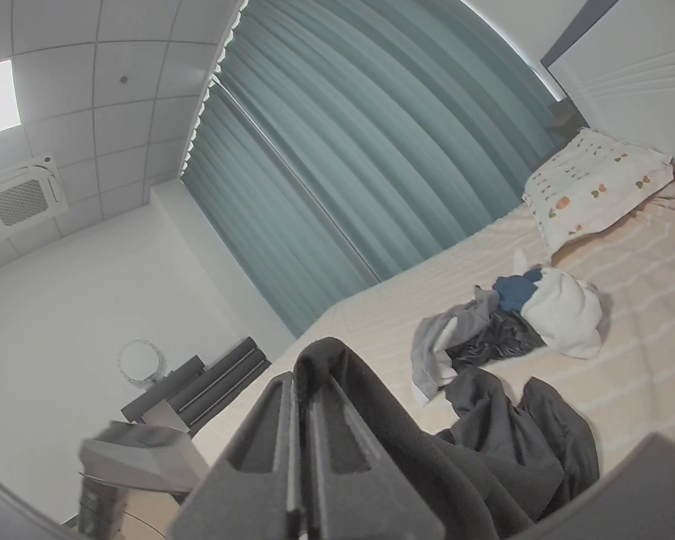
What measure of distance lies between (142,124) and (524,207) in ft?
10.17

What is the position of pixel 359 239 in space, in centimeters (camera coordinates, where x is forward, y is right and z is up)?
(208.4, 18.5, 24.9)

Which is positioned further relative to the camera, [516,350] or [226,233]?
[226,233]

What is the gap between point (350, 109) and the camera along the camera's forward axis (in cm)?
156.8

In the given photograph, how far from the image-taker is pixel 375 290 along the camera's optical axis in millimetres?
1696

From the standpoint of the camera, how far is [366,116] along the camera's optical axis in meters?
1.54

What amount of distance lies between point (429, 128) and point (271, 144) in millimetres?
1342

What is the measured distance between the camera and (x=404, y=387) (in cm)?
65.2

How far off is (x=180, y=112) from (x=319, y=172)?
5.733 ft

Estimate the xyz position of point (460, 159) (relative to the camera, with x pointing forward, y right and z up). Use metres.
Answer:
(1.420, 0.776, 0.652)

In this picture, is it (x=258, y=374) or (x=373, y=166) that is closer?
(x=373, y=166)

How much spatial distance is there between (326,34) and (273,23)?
523 mm

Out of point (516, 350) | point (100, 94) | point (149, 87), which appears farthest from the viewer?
point (149, 87)

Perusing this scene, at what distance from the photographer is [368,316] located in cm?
134.3

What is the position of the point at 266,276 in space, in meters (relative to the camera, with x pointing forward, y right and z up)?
(2.981, -0.846, -0.085)

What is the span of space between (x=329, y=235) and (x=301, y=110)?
3.494 feet

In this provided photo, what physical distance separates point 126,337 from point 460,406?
128.52 inches

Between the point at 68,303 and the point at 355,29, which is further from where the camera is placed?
the point at 68,303

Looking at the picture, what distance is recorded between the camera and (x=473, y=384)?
1.498 ft

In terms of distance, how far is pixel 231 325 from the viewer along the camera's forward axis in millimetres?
3062

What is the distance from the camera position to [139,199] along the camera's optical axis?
2.75m

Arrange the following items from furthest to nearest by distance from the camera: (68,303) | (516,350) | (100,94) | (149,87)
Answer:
1. (68,303)
2. (149,87)
3. (100,94)
4. (516,350)

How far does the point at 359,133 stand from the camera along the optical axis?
1632mm
